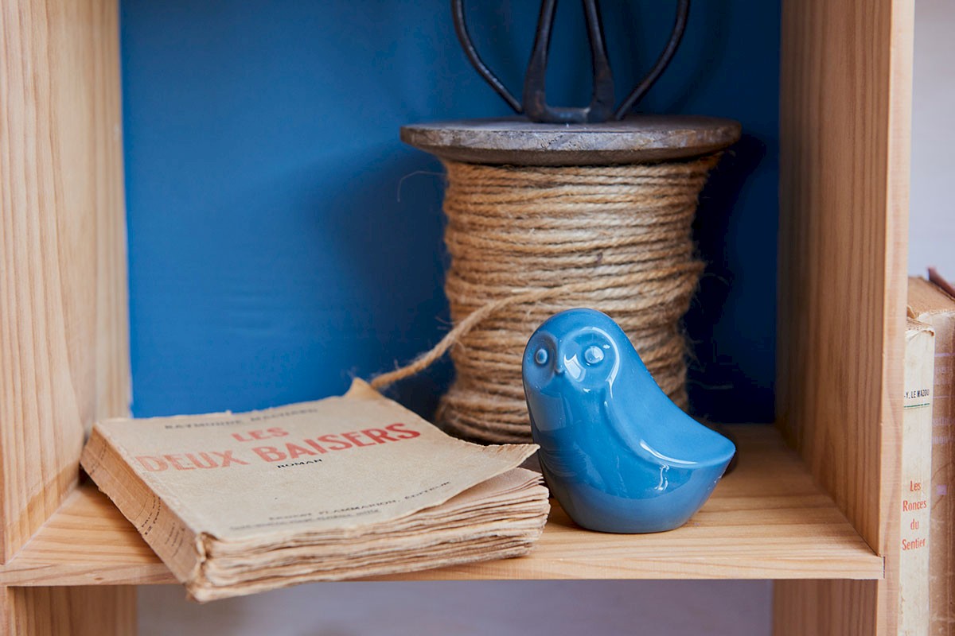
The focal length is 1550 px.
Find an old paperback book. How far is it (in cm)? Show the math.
Pixel: (313, 495)
Opposite edges: (84, 468), (546, 502)
Size in pixels = sqrt((546 - 84)^2 + (502 - 468)^2) = 463 px
True size ≈ 17.9 cm
Depth = focal length * true size / size in pixels = 1550 * 17.9 / 463 = 59.9 cm
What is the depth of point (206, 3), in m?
0.756
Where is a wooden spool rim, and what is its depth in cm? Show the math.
Pixel: (573, 140)
Opposite edges: (404, 140), (739, 134)
Size in pixels = sqrt((739 - 404)^2 + (140 - 134)^2) = 335 px
True size ≈ 14.0 cm
Depth = focal length * true size / size in pixels = 1550 * 14.0 / 335 = 64.8 cm
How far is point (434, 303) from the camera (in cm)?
78.5
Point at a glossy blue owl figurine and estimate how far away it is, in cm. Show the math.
Pixel: (614, 429)
Opposite edges: (539, 326), (681, 525)
Size in pixels = sqrt((681 - 539)^2 + (525 - 326)^2) = 244 px
True size ≈ 9.5 cm
Depth = focal length * true size / size in pixels = 1550 * 9.5 / 244 = 60.3 cm
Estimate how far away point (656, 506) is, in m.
0.607
